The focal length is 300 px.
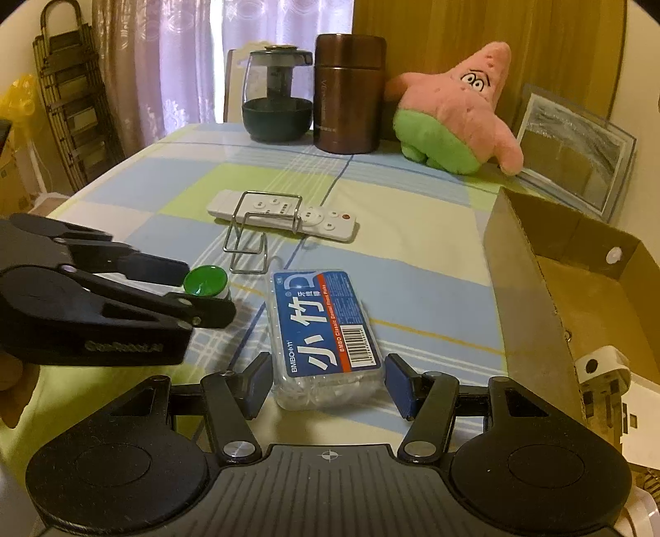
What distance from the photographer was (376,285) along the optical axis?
236 mm

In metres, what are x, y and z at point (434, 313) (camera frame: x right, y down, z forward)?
(0.077, 0.020, 0.217)

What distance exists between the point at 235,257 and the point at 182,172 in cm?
22.3

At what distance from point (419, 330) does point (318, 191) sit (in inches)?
8.42

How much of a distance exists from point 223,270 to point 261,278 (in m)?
0.05

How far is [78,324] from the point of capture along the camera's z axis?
0.08 meters

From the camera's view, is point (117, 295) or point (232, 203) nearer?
point (117, 295)

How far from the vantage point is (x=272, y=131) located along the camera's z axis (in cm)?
45.0

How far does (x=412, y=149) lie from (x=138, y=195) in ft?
1.29

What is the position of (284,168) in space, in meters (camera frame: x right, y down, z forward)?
(-0.060, -0.158, 0.393)

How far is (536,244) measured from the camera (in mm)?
266

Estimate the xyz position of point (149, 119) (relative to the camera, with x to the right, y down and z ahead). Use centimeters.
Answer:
(-105.8, -98.1, 139.7)

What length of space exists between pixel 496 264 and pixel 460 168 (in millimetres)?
219

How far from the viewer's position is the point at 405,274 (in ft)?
0.81

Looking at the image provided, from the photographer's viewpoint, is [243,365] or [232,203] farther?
[232,203]

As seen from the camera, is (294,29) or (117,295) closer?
(117,295)

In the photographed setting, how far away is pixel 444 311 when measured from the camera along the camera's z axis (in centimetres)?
21.9

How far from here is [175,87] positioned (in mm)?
1242

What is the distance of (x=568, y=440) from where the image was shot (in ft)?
0.16

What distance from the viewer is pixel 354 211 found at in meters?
0.32

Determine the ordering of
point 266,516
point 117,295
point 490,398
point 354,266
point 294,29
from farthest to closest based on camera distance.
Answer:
1. point 294,29
2. point 354,266
3. point 117,295
4. point 490,398
5. point 266,516

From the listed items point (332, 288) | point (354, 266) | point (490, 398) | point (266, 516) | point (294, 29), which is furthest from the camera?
point (294, 29)
